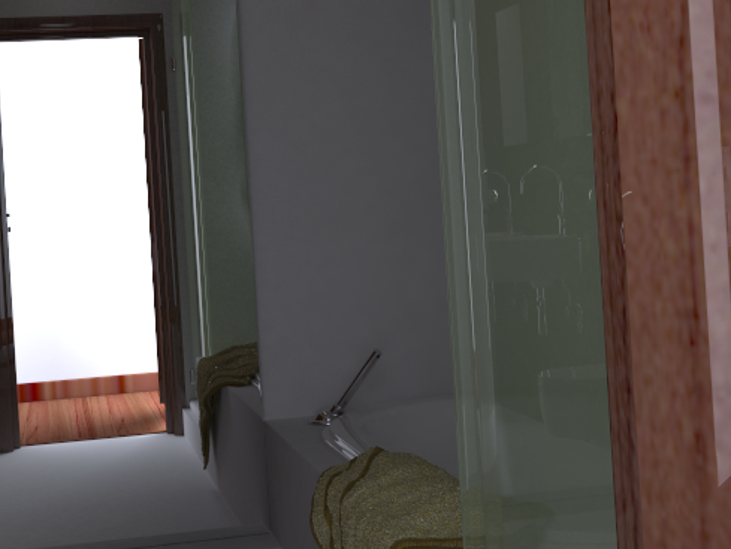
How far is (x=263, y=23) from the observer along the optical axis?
3.81 meters

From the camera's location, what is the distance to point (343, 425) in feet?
11.5

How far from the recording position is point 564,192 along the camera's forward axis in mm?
1703

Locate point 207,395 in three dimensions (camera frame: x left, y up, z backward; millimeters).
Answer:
(453, -345, -3802)

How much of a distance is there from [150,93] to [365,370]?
99cm

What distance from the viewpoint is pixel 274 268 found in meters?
3.85

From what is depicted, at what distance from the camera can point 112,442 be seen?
3.74 m

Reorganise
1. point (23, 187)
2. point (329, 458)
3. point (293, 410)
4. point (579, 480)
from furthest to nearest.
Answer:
point (293, 410)
point (23, 187)
point (329, 458)
point (579, 480)

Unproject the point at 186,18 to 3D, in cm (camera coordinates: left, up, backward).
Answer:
(51, 73, -374)

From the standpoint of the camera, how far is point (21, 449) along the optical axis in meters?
3.69

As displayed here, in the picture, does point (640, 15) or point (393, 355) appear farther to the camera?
point (393, 355)

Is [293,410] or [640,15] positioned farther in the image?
[293,410]

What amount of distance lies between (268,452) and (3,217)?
1001 millimetres

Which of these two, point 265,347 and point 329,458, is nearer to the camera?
point 329,458

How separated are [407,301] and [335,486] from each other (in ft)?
3.83

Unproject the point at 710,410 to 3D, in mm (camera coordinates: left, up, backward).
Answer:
(-290, -114, -1134)

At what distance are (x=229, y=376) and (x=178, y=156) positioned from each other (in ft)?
2.12

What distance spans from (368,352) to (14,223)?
1.09 meters

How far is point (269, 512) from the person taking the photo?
12.7ft

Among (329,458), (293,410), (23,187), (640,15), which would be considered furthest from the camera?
(293,410)

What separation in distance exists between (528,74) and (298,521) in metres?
1.91

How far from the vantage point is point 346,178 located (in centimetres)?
389

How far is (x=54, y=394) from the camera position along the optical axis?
370 centimetres
